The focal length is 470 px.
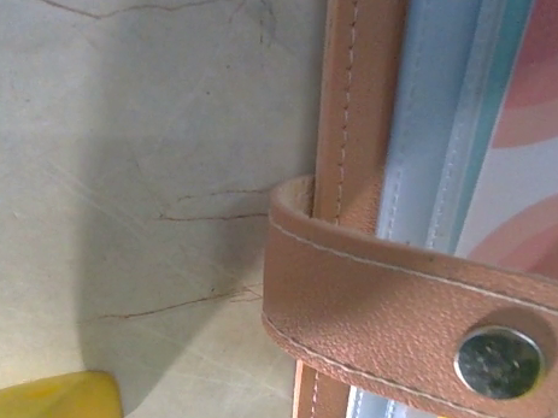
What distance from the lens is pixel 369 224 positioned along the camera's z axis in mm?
76

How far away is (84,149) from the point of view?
7.1 centimetres

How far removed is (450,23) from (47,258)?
0.070 meters

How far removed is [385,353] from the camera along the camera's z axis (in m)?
0.056

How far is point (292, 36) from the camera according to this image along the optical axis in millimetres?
70

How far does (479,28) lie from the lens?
0.213ft

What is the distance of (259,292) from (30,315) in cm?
4.0

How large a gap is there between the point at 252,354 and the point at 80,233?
1.54 inches

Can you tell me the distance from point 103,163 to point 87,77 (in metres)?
0.013

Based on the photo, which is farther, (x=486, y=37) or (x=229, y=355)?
(x=229, y=355)

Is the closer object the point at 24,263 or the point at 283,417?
the point at 24,263

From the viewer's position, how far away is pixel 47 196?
0.237ft

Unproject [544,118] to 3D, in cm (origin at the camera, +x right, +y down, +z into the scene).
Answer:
(3.9, -1.3, 7.0)

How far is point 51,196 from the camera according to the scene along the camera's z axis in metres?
0.072

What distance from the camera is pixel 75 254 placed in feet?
0.251

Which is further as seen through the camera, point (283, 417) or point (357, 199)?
point (283, 417)

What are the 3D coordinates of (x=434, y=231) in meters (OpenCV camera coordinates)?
(0.025, 0.004, 0.076)

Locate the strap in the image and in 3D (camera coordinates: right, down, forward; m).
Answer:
(418, 324), at (0.016, 0.013, 0.054)
